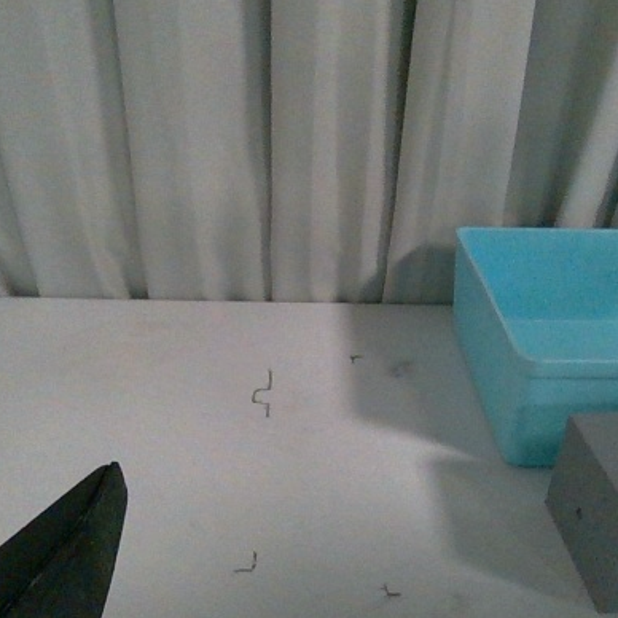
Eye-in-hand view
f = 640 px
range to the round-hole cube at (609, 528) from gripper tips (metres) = 0.313
